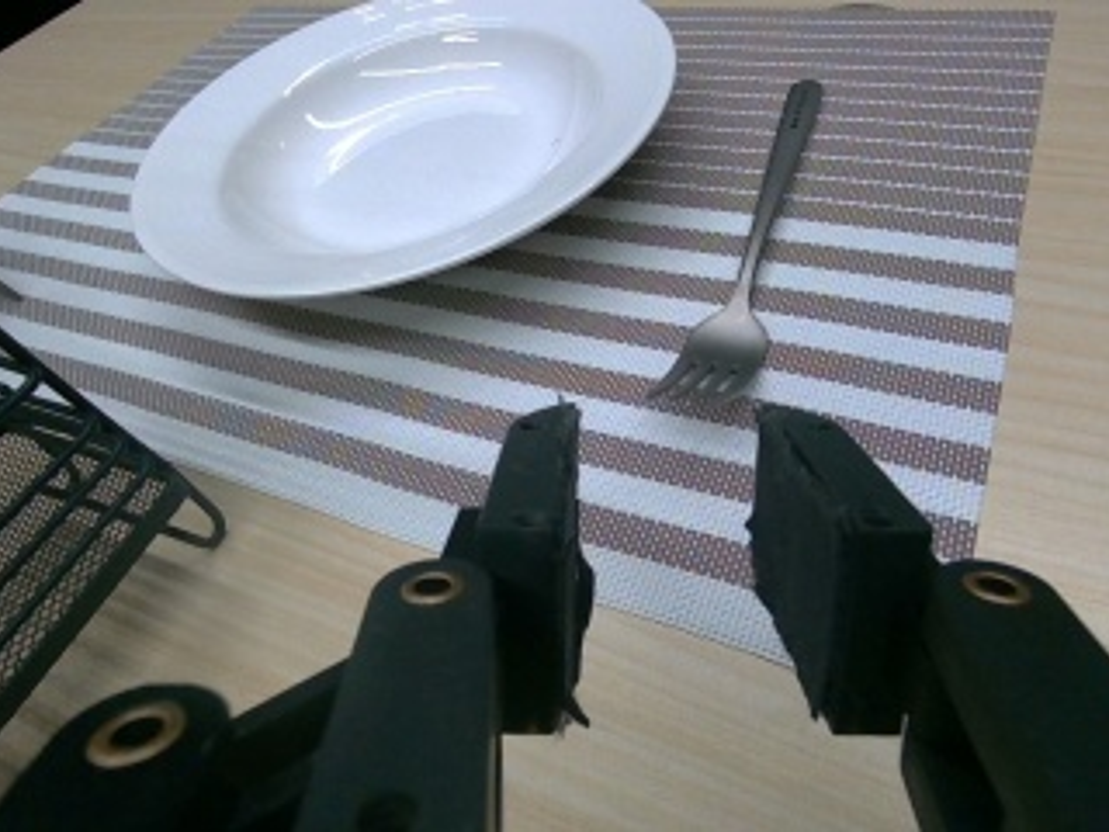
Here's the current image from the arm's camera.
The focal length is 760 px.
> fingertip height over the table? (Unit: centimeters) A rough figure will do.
8 centimeters
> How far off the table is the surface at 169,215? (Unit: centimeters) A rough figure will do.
3 centimeters
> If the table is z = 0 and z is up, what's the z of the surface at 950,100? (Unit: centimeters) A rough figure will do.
0 centimeters
